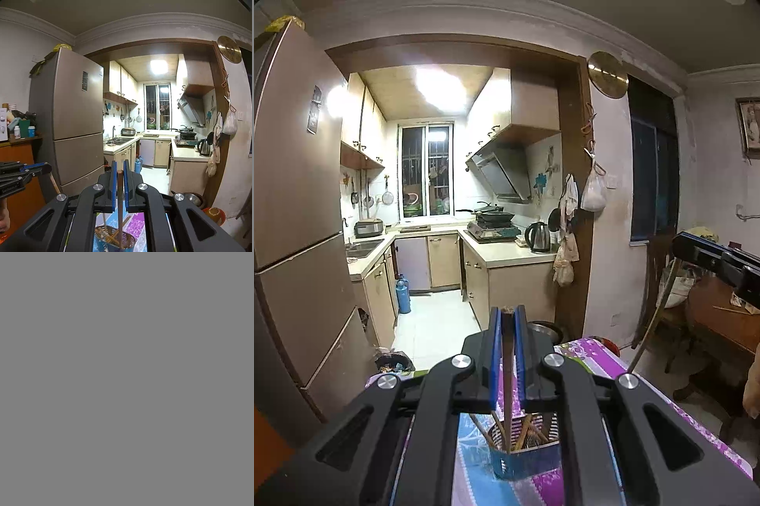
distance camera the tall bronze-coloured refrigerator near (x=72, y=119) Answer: Roughly 32 in from the viewpoint.
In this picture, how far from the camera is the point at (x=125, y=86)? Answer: Its depth is about 94 in.
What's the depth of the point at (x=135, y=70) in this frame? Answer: Approximately 98 in.
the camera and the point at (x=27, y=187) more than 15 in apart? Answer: yep
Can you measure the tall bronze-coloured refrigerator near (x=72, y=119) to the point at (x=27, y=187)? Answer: 27 in
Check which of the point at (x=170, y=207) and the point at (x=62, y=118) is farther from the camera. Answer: The point at (x=62, y=118) is further away.
